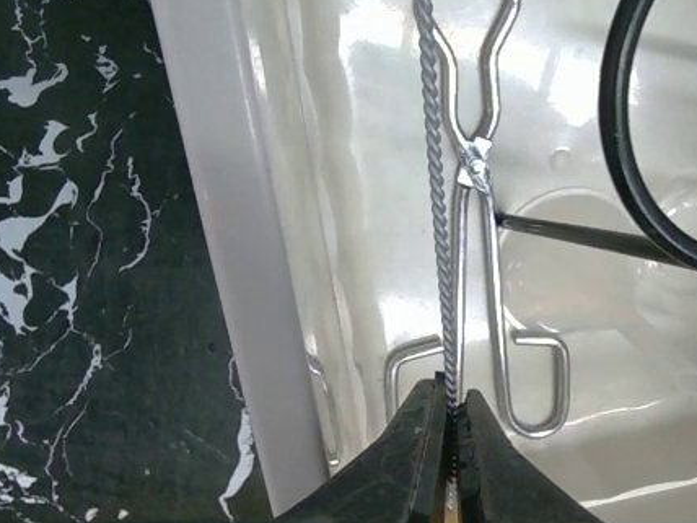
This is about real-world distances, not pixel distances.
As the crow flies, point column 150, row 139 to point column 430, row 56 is ten centimetres.
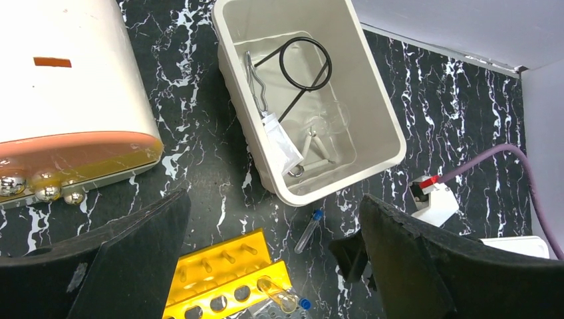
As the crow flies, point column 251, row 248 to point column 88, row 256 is thirty-nine centimetres.
